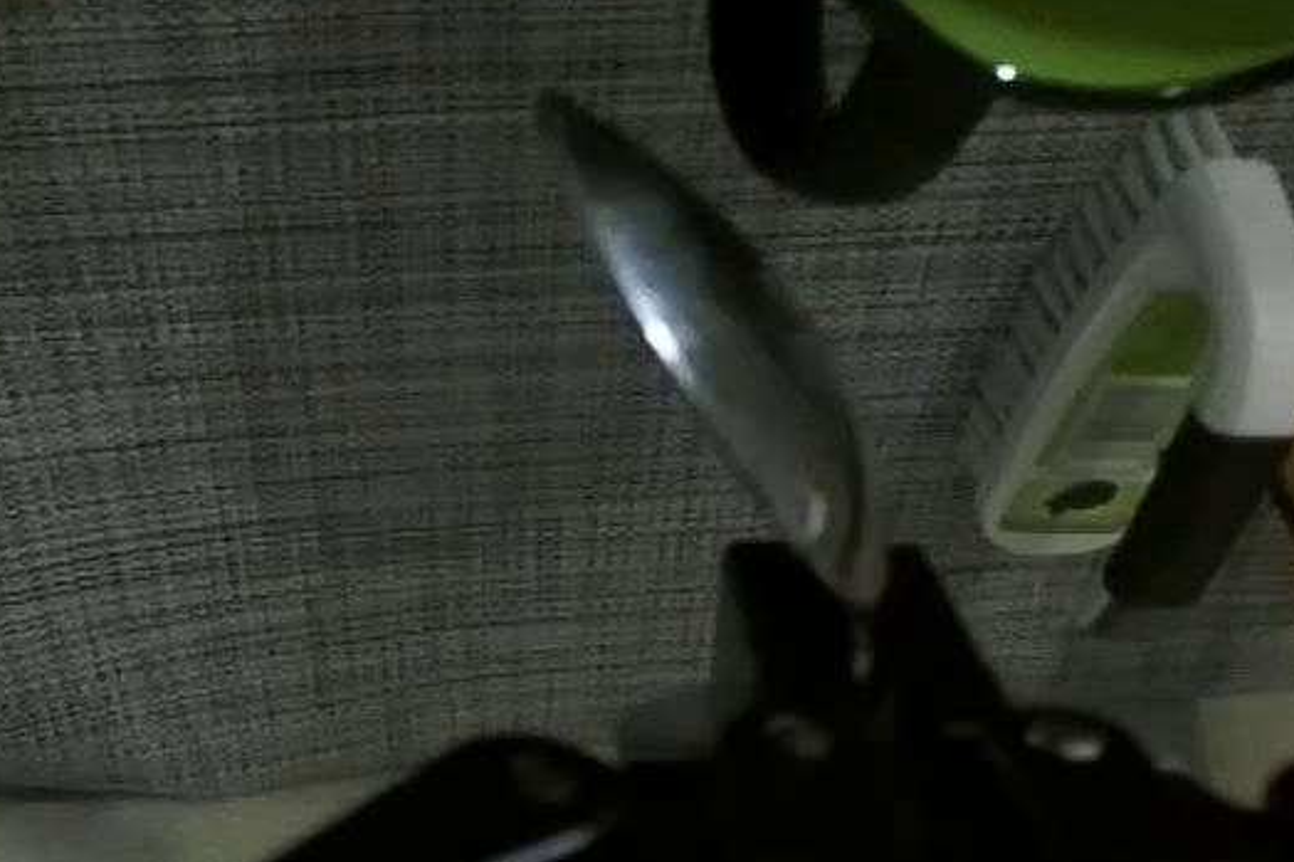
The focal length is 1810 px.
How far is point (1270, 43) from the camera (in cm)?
19.5
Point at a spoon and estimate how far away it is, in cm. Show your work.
Location: (727, 349)
Edges: (667, 375), (786, 294)
Size in the image = sqrt((786 - 667)**2 + (375 - 294)**2) = 144 px
Physical size ~ 1.3 cm
Distance = focal length * physical size / size in the image = 1810 * 1.3 / 144 = 16.3 cm
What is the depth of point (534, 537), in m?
0.433
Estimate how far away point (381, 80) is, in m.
0.325
